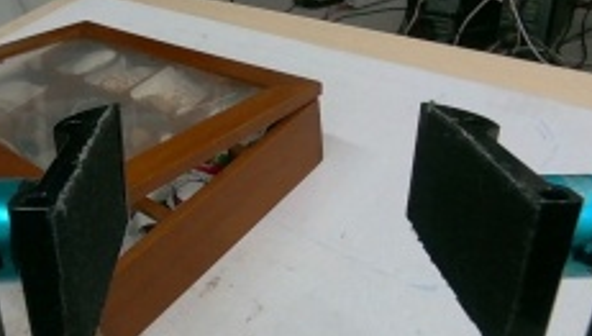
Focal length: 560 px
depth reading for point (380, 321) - 294 millimeters
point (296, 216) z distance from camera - 358 millimeters
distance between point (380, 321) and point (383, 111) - 189 millimeters
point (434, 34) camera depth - 1686 millimeters
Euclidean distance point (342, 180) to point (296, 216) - 44 millimeters
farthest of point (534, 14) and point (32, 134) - Point (534, 14)
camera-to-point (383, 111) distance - 437 millimeters
